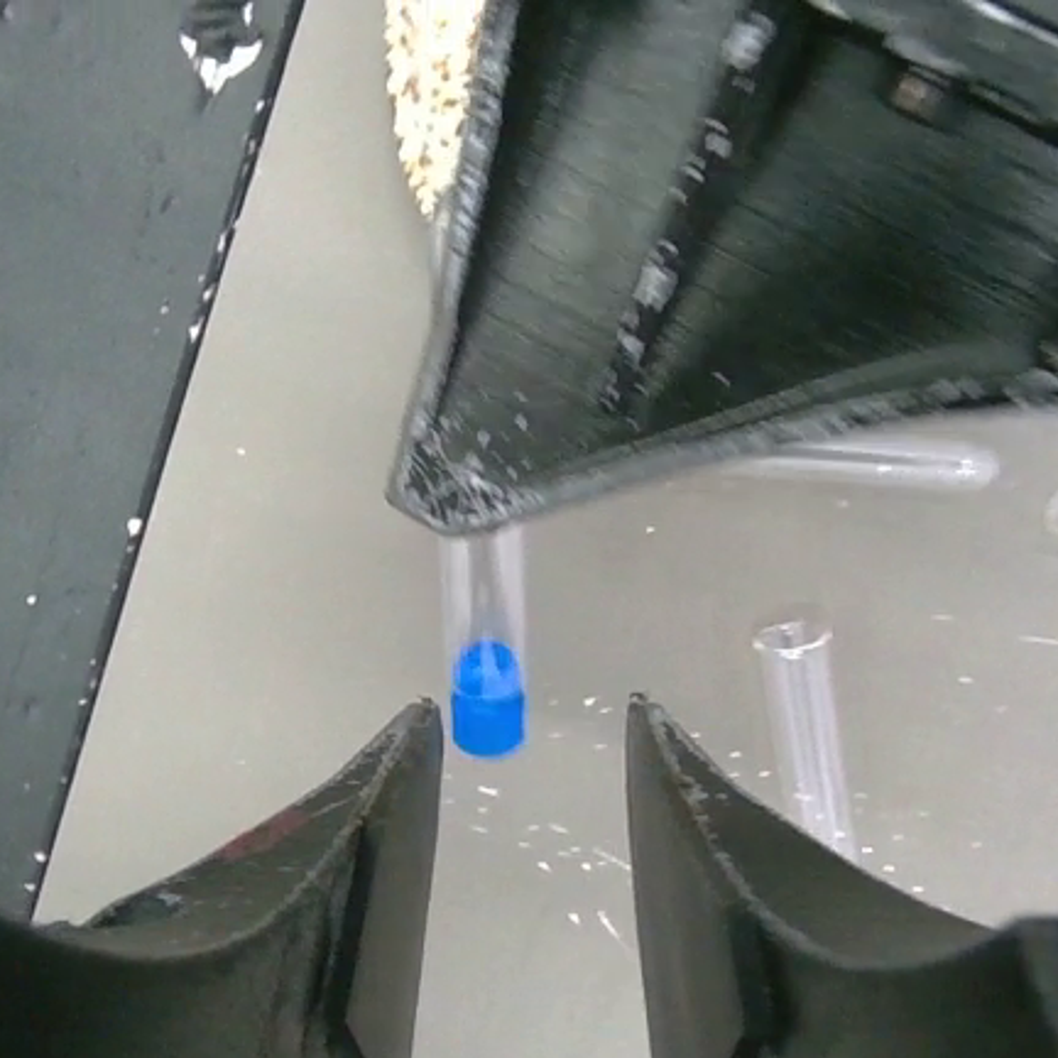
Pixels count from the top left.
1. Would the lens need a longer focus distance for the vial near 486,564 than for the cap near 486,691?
Yes.
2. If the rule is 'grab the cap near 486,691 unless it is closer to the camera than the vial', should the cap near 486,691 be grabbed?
No.
